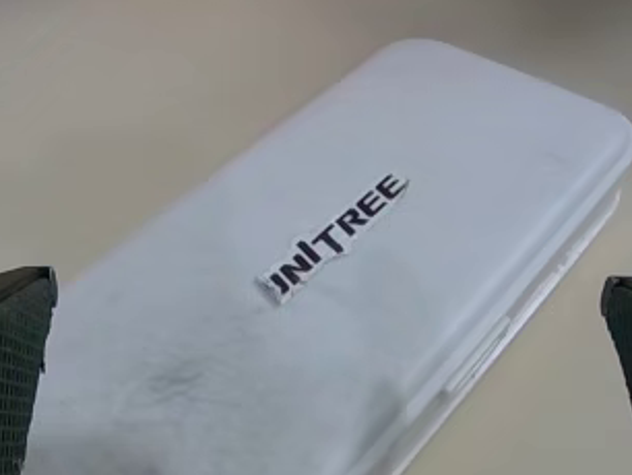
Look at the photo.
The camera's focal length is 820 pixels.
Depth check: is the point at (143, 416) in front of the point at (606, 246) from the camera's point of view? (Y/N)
Y
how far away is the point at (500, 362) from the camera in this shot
about 192 millimetres
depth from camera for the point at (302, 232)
about 179 millimetres
